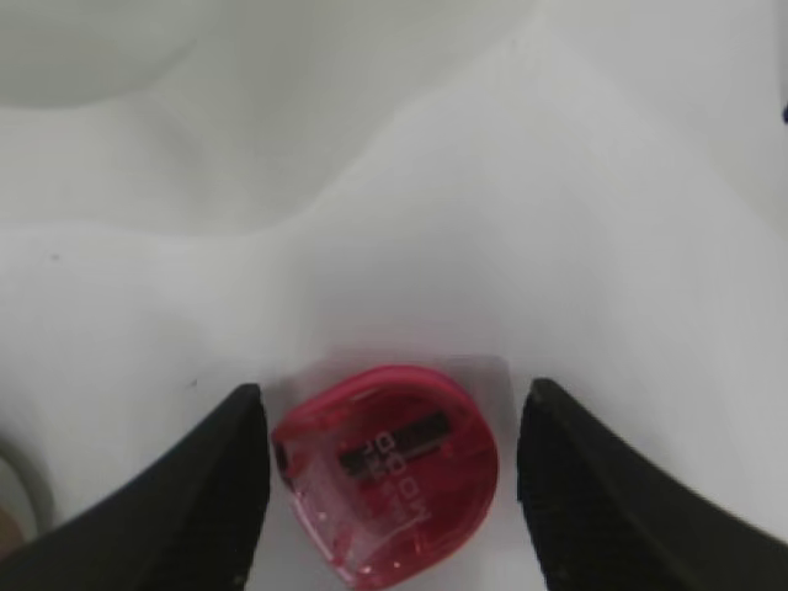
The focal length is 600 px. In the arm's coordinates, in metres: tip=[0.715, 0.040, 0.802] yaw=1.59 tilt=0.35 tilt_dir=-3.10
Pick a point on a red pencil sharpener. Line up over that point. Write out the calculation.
Red pencil sharpener: pixel (384, 470)
Where the gripper would land: (390, 399)
Offset right in the image ≈ -0.001 m
Offset up in the image ≈ -0.011 m
Image right, in the arm's axes = (cos(yaw), sin(yaw)) = (cos(1.59), sin(1.59)) = (-0.019, 1.000)
Image up, in the arm's axes = (-sin(yaw), cos(yaw)) = (-1.000, -0.019)
Move = offset right * image right + offset up * image up = -0.001 * (-0.019, 1.000) + (-0.011) * (-1.000, -0.019) = (0.011, -0.001) m
New position = tip + move = (0.715, 0.040) + (0.011, -0.001) = (0.726, 0.039) m
Length of the move = sqrt(0.011^2 + (-0.001)^2) = 0.011 m
Lined up before moving (within 0.02 m)? 0.011 < 0.02, so yes
